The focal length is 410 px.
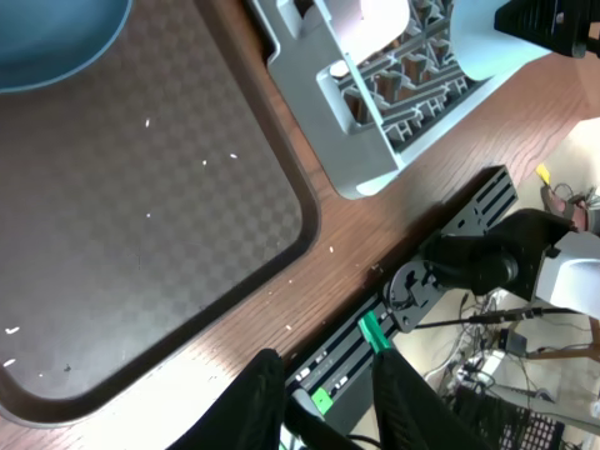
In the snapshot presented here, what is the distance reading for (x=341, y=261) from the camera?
448 mm

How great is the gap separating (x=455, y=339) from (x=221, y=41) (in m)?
1.769

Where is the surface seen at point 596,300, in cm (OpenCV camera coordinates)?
(25.9, 6.6, 33.6)

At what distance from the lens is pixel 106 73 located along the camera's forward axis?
13.15 inches

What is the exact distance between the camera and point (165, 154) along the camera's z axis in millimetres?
355

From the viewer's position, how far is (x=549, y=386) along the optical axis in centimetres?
212.2

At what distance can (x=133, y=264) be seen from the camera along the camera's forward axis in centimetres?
33.9

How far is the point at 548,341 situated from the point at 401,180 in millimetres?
2111

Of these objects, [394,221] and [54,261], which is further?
[394,221]

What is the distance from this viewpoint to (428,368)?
5.647 feet

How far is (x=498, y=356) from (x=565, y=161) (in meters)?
1.417

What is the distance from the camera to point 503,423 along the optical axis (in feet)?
5.318

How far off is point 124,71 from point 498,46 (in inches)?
12.11

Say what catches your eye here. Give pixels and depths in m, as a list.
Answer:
- brown tray (110,225): 0.331 m

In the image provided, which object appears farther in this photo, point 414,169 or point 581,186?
point 581,186

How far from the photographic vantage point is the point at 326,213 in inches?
17.34

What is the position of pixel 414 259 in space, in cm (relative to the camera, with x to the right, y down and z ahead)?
(13.4, 4.0, 46.9)

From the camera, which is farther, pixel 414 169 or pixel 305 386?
pixel 414 169
